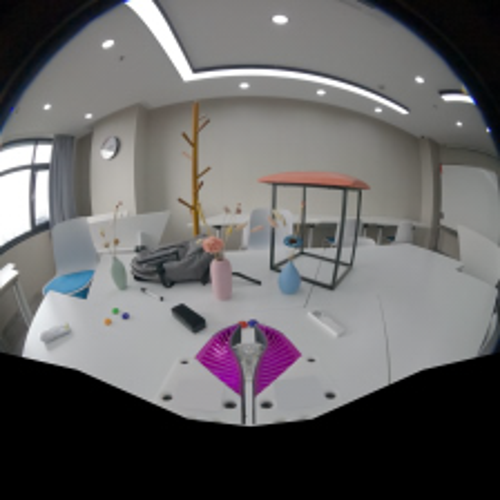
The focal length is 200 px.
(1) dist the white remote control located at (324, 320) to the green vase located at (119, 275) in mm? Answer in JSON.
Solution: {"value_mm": 911}
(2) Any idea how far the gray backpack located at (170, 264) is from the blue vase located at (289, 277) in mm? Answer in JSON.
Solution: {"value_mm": 546}
